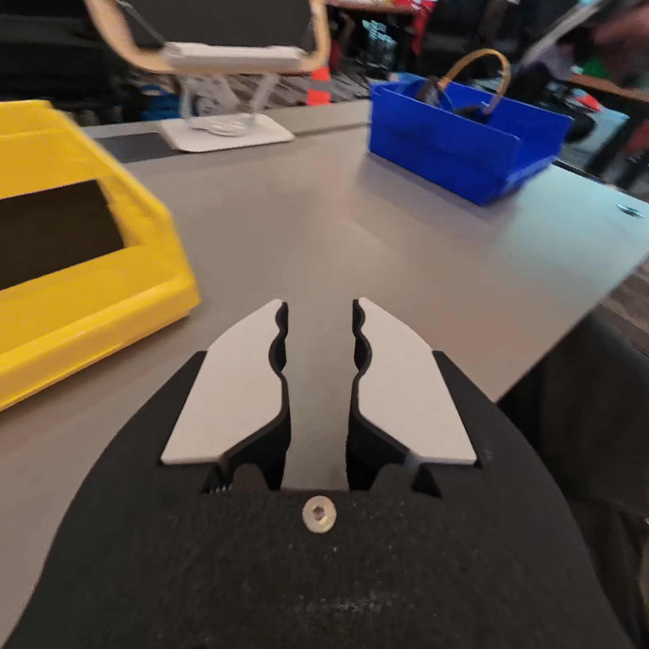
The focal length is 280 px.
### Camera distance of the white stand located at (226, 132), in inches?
The white stand located at (226, 132) sits about 20.9 in away.

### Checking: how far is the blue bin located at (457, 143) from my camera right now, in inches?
Maybe 17.0 in.

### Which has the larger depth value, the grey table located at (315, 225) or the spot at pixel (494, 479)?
the grey table located at (315, 225)

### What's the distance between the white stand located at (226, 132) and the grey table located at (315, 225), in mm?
Roughly 333 mm in a straight line.

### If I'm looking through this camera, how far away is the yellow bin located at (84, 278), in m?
The yellow bin located at (84, 278) sits about 0.271 m away.

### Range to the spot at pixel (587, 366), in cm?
Somewhere near 34.4 cm.

